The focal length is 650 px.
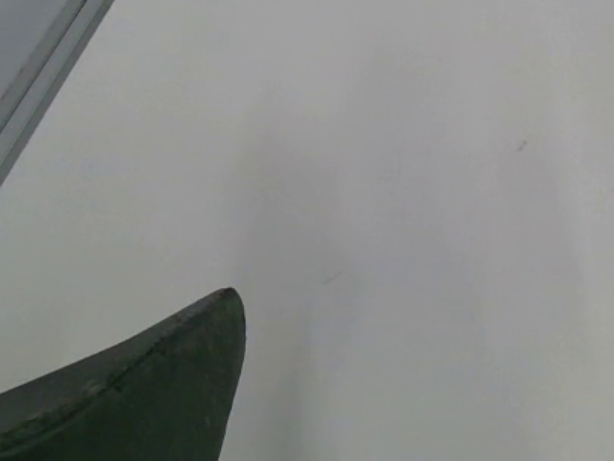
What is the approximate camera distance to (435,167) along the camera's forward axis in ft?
1.006

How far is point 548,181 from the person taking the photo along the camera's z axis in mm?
294

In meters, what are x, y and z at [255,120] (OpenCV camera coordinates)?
(-0.024, -0.055, 0.338)

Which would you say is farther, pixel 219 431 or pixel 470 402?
pixel 470 402

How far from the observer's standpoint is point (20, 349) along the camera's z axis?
277 mm

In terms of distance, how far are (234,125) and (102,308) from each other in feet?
0.362

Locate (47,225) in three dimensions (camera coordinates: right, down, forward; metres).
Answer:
(-0.111, -0.002, 0.313)

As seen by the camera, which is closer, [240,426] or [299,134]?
[240,426]

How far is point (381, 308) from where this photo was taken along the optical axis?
0.875ft

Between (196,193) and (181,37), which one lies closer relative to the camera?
(196,193)

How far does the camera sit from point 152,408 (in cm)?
10.6

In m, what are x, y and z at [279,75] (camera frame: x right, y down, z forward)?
(-0.013, -0.083, 0.357)

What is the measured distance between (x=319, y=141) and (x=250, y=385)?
4.99 inches

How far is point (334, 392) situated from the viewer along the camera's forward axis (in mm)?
248

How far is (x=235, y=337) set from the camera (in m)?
0.149

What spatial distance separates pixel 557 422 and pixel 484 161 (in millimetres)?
131

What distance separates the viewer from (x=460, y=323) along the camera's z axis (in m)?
0.257

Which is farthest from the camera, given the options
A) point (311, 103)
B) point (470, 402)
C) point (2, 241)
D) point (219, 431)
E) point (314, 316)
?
point (311, 103)

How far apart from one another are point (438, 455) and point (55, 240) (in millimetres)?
189

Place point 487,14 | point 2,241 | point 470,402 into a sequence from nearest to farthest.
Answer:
point 470,402
point 2,241
point 487,14

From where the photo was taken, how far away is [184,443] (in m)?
0.119

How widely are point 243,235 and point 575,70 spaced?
0.199m

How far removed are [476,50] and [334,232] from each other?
0.144 meters
